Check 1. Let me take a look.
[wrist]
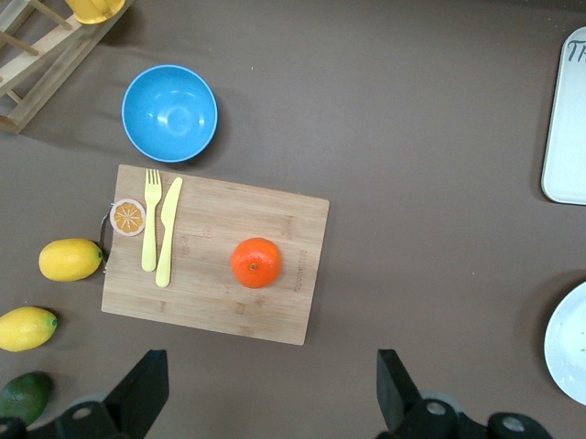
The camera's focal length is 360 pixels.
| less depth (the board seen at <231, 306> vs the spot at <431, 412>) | spot at <431, 412> |
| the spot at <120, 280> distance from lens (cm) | 55.9 |
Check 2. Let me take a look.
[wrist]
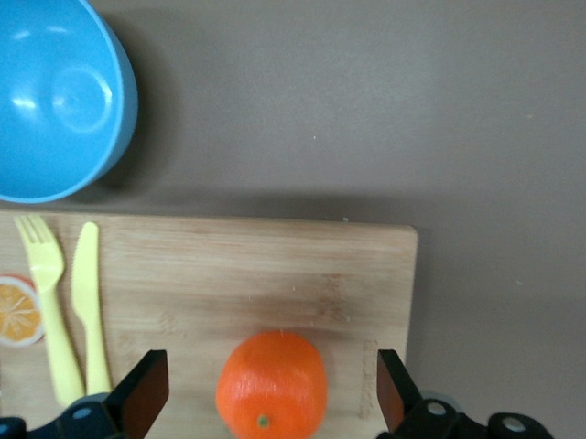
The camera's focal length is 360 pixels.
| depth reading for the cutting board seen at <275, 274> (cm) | 25.7 |
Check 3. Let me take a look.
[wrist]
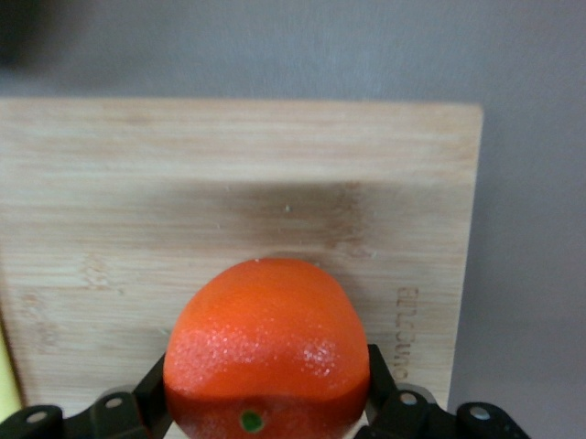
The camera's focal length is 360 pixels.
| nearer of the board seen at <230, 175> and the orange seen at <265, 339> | orange |
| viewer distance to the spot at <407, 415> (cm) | 10.1 |
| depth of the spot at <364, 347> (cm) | 12.9 |
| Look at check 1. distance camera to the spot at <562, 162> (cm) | 55.2 |
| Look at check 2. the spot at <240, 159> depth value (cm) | 25.5 |
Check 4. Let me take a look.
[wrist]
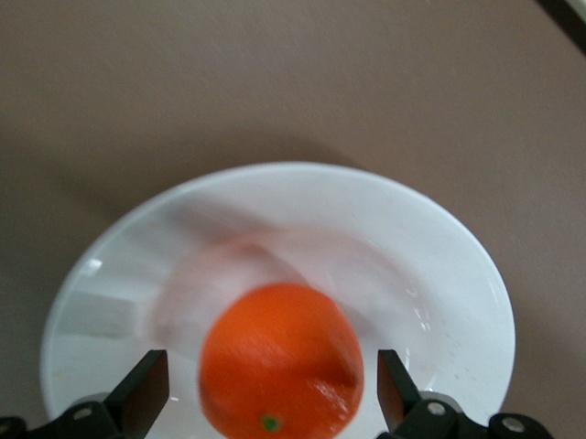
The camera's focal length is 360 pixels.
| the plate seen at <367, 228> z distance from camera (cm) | 15.9 |
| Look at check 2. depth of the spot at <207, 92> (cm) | 24.7 |
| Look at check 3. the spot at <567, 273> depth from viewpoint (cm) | 17.6 |
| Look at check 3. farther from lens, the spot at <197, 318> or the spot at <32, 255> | spot at <32, 255> |
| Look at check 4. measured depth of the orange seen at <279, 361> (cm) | 14.1 |
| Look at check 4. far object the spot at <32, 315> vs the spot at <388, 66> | spot at <32, 315> |
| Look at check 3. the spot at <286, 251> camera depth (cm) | 16.8 |
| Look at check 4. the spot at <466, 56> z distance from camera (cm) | 16.1 |
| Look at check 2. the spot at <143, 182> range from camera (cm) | 26.3 |
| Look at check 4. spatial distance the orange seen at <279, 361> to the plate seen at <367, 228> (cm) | 6.8 |
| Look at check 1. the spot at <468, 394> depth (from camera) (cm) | 58.8 |
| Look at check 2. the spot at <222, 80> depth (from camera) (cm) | 24.5 |
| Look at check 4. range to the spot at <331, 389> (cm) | 14.3 |
